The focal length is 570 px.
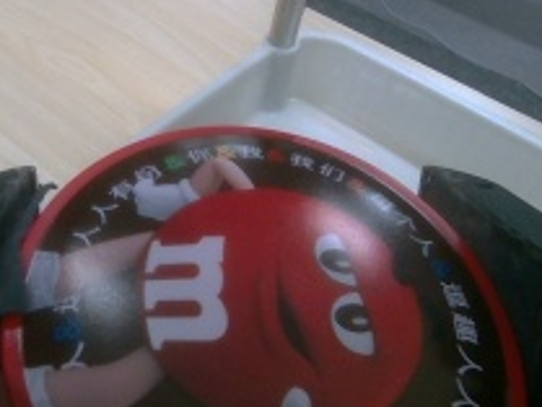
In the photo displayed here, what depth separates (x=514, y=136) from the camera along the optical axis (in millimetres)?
237

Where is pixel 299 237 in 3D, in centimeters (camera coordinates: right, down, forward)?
(0.4, 0.5, 8.4)

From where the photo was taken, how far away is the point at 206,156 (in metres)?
0.089

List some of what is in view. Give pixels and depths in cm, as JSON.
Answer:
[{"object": "round red candy tin", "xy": [250, 307], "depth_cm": 7.5}]

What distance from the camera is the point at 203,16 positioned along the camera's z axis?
37.2cm

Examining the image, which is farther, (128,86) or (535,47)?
(535,47)

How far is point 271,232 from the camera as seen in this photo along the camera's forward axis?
0.083 metres

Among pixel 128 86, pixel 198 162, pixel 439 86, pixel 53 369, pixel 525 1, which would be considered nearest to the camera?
pixel 53 369

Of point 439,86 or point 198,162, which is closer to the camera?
point 198,162

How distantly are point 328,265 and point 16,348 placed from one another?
0.043 metres

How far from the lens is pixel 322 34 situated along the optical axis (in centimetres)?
25.7

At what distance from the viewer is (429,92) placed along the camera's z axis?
24.6 centimetres

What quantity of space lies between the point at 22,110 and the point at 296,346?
0.874 feet

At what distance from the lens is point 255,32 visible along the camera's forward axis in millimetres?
371

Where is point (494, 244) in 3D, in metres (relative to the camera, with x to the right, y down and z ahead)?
(0.031, 0.006, 0.086)

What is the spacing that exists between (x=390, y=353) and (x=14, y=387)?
4.7 cm

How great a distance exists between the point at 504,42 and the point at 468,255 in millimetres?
1528

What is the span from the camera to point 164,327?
0.072 metres
